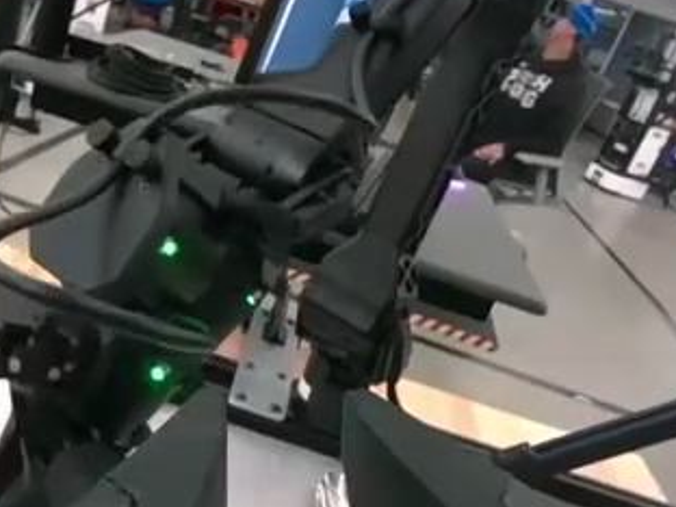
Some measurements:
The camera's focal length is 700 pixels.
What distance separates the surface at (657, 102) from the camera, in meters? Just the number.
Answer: 5.582
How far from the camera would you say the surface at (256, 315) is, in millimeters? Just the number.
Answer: 723
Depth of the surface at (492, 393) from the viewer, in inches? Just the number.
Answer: 103.3
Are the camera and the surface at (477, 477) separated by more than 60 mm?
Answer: yes
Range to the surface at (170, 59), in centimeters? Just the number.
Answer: 102.0
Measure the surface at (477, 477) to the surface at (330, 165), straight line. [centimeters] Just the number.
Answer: 28.6
